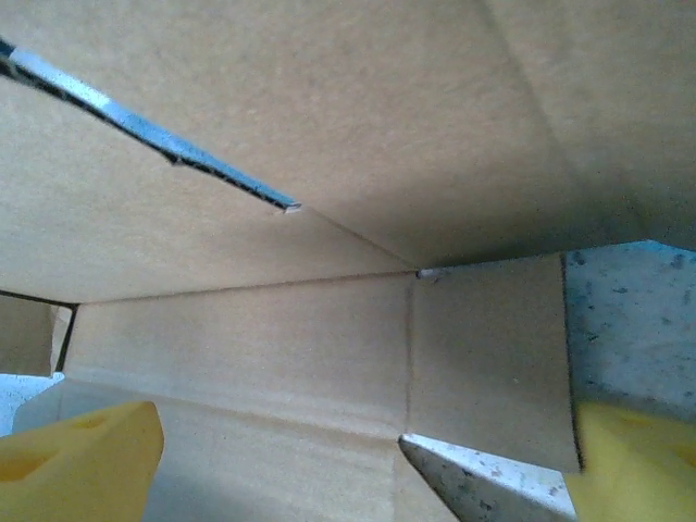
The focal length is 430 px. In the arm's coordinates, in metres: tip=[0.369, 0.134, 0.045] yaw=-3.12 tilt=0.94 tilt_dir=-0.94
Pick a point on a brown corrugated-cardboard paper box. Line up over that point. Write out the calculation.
Brown corrugated-cardboard paper box: at (334, 336)
Spot straight below the gripper: (424, 414)
Gap right in the image ≈ -0.032 m
Gap up in the image ≈ 0.024 m
Image right, in the arm's axes = (cos(yaw), sin(yaw)) = (cos(-3.12), sin(-3.12)) = (-1.000, -0.022)
Image up, in the arm's axes = (-sin(yaw), cos(yaw)) = (0.022, -1.000)
Move = gap right × image right + gap up × image up = -0.032 × (-1.000, -0.022) + 0.024 × (0.022, -1.000) = (0.033, -0.023) m
Goal = tip + move = (0.369, 0.134) + (0.033, -0.023) = (0.402, 0.111) m
Distance to move = √(0.033² + (-0.023)²) = 0.040 m
Lined up before the move (within 0.02 m)? 0.040 ≥ 0.02, so no
